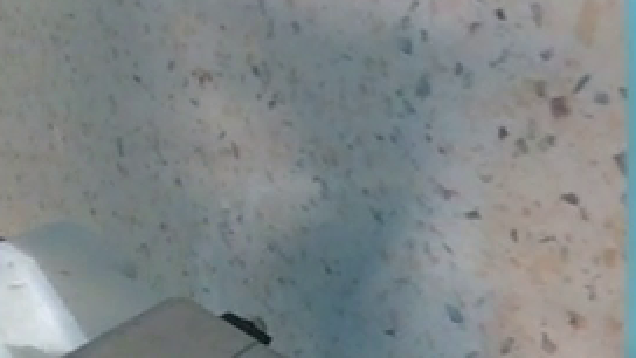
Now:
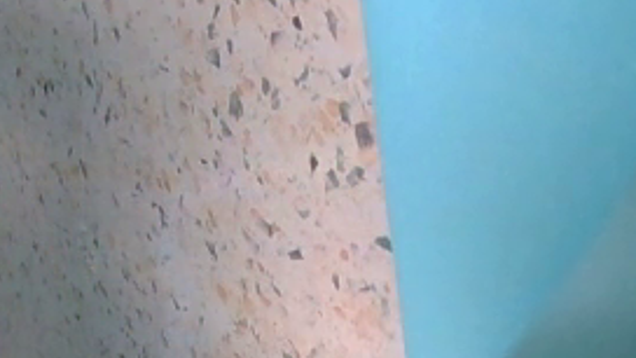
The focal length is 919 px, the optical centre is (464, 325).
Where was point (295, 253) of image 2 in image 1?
[472, 214]
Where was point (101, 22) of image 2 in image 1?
[280, 17]
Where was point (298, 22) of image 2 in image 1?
[501, 14]
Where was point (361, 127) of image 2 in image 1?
[557, 100]
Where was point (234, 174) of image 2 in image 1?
[414, 147]
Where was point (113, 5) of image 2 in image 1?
[296, 2]
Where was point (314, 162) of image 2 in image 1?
[503, 133]
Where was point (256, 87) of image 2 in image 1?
[447, 71]
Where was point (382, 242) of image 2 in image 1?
[568, 198]
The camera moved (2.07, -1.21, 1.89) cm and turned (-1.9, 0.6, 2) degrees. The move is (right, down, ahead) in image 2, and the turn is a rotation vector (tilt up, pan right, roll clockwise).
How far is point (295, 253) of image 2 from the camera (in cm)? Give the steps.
Match in image 1: (472, 214)
Lens distortion: small
Corrected for the turn = (472, 214) rotated by (1.9, -0.6, -2) degrees = (458, 183)
Parallax in x = 458 - 295 = 163 px
Pixels from centre = 458 - 464 = -6 px
Depth = (focal length · move right - pixels from centre · move ahead) / parallax = (919 · 2.07 - (-6) · 1.89) / 163 = (1902.33 - (-11.34)) / 163 = 1913.67 / 163 = 11.7 cm
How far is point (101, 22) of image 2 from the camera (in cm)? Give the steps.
Match in image 1: (280, 17)
Lens distortion: small
Corrected for the turn = (280, 17) rotated by (1.9, -0.6, -2) degrees = (256, -11)
Parallax in x = 256 - 101 = 155 px
Pixels from centre = 256 - 464 = -208 px
Depth = (focal length · move right - pixels from centre · move ahead) / parallax = (919 · 2.07 - (-208) · 1.89) / 155 = (1902.33 - (-393.12)) / 155 = 2295.45 / 155 = 14.8 cm
